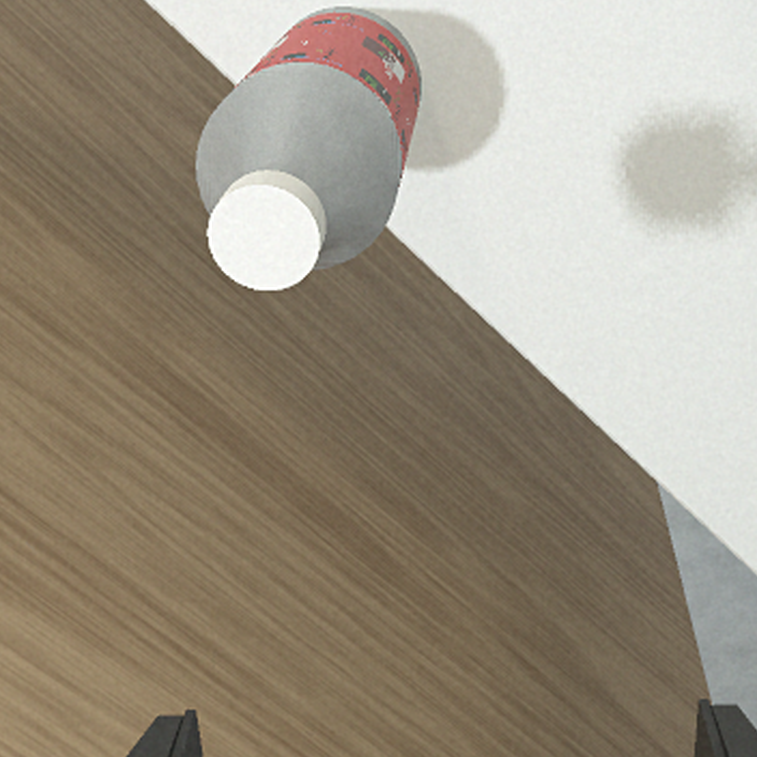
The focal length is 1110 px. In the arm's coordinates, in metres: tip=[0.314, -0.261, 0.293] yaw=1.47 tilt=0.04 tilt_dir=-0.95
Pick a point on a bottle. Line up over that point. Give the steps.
Bottle: at (310, 149)
Where the gripper would land: (476, 131)
Gap right in the picture ~ -0.044 m
Gap up in the picture ~ 0.038 m
Picture right, in the arm's axes = (cos(yaw), sin(yaw)) = (cos(1.47), sin(1.47)) = (0.101, 0.995)
Picture up, in the arm's axes = (-sin(yaw), cos(yaw)) = (-0.995, 0.101)
Move = gap right * picture right + gap up * picture up = -0.044 * (0.101, 0.995) + 0.038 * (-0.995, 0.101) = (-0.042, -0.040) m
Target = tip + move = (0.314, -0.261) + (-0.042, -0.040) = (0.272, -0.301) m
Distance to move = sqrt((-0.042)**2 + (-0.040)**2) = 0.058 m
Lined up already (within 0.02 m)? 0.058 >= 0.02, so no
